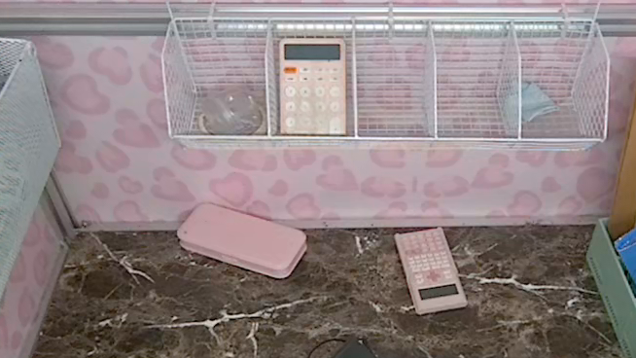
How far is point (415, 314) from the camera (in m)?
1.11
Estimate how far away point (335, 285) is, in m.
1.15
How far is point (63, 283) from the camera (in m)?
1.16
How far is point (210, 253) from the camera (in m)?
1.18
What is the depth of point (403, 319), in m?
1.11
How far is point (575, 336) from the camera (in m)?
1.08
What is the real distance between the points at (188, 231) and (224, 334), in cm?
20.8
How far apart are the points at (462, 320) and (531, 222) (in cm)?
26.0
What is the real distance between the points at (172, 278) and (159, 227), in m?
0.12
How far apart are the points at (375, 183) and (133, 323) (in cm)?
44.6
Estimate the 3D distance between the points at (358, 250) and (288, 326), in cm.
18.5
